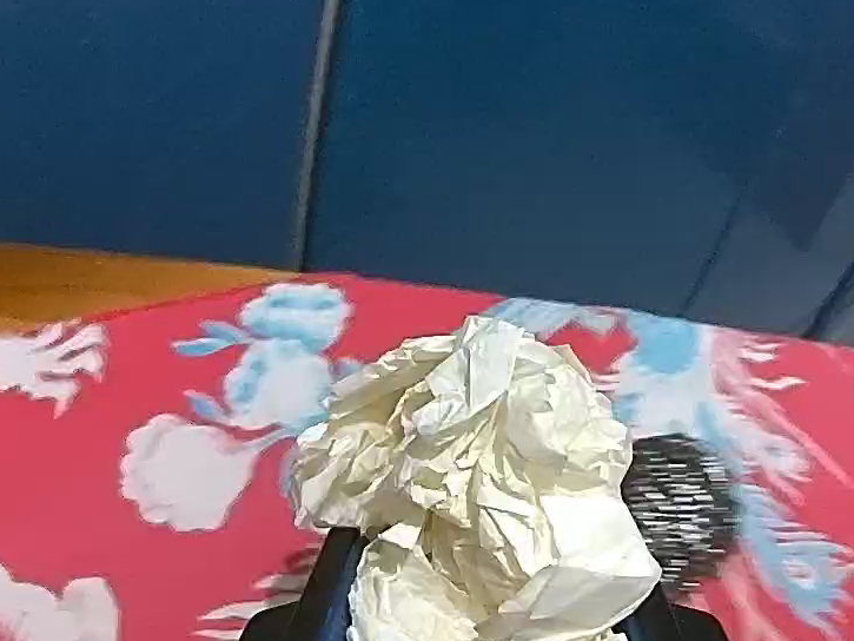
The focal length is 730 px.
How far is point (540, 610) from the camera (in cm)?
8.9
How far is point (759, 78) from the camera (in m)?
0.596
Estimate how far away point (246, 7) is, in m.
0.349
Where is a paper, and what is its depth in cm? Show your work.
Position in the image: (477, 455)
Endpoints: (350, 604), (623, 501)
Apparent size = sqrt((623 - 350)**2 + (604 - 501)**2) = 292 px
True size ~ 4.1 cm
Distance from the camera = focal length * true size / apparent size = 730 * 4.1 / 292 = 10.2 cm
